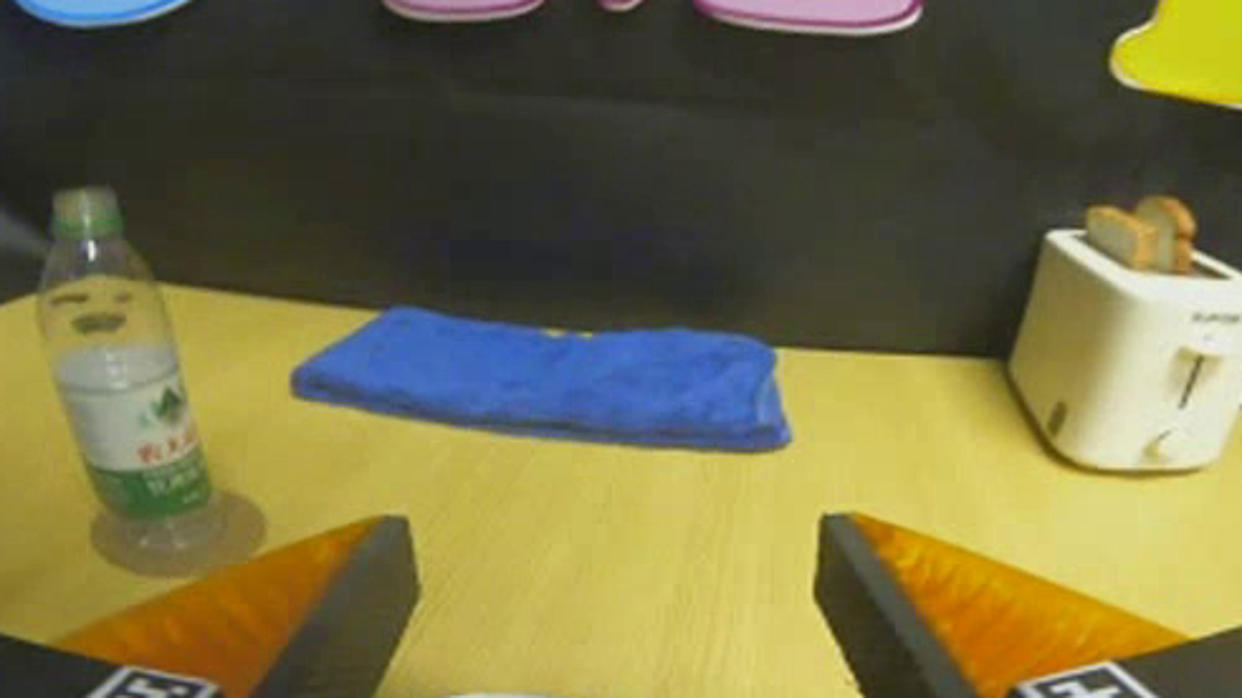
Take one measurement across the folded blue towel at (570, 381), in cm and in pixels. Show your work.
Real span ≈ 35.4 cm
Endpoints: (308, 360), (780, 398)
Span in pixels = sqrt((780 - 308)^2 + (398 - 360)^2) = 474 px
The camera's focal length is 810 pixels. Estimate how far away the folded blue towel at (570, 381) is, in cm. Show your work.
Distance from the camera = focal length * real span / span in pixels = 810 * 35.4 / 474 = 60.5 cm
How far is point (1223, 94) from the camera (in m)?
0.498
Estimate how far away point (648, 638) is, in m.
0.328
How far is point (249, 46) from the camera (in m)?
0.610
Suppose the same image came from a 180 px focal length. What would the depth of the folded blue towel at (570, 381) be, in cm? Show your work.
Distance from the camera = focal length * real span / span in pixels = 180 * 35.4 / 474 = 13.4 cm
